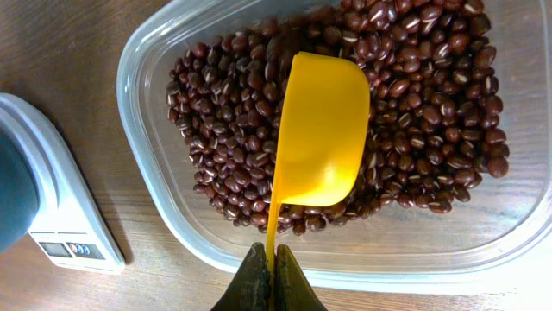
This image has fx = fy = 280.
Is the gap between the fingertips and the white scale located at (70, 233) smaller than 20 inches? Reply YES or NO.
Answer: YES
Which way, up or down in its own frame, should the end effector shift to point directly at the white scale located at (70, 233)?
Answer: down
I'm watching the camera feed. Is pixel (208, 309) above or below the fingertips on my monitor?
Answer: below
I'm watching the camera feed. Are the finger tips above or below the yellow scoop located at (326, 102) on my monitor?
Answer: below
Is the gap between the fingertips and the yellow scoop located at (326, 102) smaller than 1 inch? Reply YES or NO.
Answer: NO
